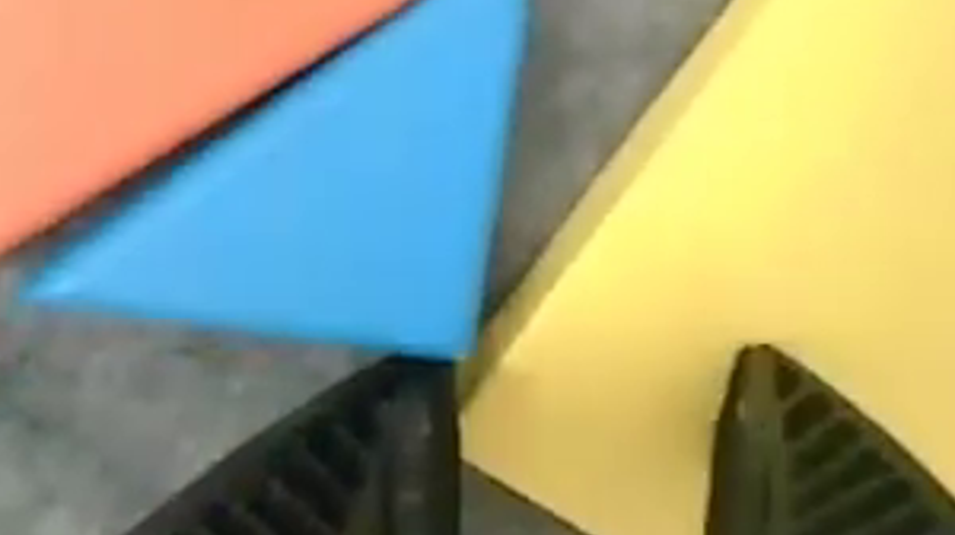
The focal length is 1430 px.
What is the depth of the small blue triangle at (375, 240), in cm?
11.7
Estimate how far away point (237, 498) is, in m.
0.101
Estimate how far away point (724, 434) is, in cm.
12.2
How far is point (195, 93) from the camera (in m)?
0.106
